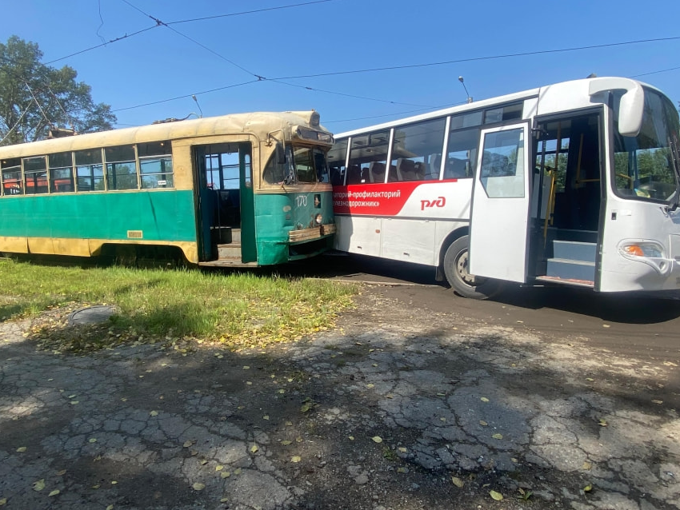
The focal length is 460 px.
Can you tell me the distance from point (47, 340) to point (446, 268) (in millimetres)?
5902

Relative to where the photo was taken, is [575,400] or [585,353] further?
[585,353]

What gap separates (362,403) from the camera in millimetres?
3881

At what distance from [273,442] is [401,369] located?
5.56 ft

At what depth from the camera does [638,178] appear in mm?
6149

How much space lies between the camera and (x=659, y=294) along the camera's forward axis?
7.91 meters

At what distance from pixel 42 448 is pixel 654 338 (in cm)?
630

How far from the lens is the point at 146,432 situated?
3.42m

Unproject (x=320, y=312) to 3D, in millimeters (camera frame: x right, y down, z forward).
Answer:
(-294, 797, 6643)

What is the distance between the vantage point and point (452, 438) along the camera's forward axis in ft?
11.1

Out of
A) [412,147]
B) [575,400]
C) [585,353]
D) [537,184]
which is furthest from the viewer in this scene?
[412,147]

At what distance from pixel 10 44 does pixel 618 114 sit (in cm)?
5057

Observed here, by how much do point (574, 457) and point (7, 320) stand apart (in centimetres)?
705

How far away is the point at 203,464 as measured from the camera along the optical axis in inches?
119

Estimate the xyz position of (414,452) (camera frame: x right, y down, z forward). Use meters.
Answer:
(0.48, 1.30, 3.20)

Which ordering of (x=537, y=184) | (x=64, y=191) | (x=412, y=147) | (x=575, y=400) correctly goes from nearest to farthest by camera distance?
1. (x=575, y=400)
2. (x=537, y=184)
3. (x=412, y=147)
4. (x=64, y=191)

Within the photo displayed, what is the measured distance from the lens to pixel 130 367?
4696mm

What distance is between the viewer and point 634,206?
576cm

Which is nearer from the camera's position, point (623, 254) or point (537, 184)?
point (623, 254)

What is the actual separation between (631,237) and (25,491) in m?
6.40

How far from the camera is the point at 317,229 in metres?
9.29

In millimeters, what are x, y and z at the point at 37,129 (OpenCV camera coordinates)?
(-26263, -10956, 38235)
